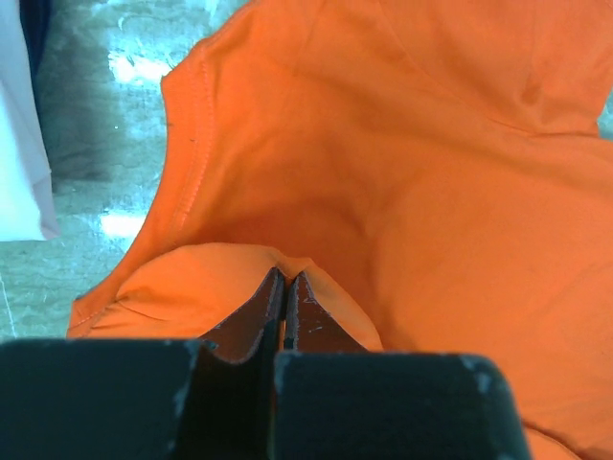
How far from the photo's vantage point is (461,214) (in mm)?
274

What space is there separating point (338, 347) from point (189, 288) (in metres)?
0.164

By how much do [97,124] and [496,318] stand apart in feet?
1.082

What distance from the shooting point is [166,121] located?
0.228 metres

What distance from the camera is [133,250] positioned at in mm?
254

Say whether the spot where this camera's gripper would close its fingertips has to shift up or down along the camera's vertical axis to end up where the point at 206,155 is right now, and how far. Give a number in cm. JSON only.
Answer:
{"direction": "up", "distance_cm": 6.6}

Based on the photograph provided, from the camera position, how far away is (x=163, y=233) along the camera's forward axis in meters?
0.251

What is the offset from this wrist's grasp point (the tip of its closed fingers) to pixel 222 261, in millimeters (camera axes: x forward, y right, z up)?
(65, -41, 1)

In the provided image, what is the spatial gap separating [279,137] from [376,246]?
0.106 meters

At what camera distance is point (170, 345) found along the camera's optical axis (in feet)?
0.111

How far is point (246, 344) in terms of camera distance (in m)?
0.076

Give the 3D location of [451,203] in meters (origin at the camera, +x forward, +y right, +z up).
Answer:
(0.270, 0.106, 0.021)

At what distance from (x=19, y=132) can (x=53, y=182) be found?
0.071m

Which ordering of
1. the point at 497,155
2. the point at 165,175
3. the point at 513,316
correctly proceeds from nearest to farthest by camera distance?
the point at 165,175
the point at 497,155
the point at 513,316

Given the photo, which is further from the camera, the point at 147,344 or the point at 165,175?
the point at 165,175

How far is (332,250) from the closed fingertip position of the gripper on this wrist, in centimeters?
12.7

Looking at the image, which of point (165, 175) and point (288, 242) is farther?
point (288, 242)

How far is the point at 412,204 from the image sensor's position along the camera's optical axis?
0.267 m

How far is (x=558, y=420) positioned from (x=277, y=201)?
1.174 feet

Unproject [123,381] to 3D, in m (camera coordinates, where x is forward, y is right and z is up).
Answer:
(0.032, -0.016, -0.013)

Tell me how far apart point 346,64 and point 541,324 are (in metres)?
0.272

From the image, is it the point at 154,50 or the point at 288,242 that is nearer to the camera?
the point at 154,50

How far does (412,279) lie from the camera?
0.949ft

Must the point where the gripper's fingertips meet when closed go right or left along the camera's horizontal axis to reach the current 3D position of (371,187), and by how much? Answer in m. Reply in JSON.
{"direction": "right", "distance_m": 0.052}

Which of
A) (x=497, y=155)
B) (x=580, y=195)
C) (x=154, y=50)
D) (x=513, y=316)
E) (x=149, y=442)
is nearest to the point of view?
(x=149, y=442)

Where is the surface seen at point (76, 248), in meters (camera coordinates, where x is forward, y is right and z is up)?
(0.252, -0.155, -0.011)

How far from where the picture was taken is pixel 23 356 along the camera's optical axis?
33 millimetres
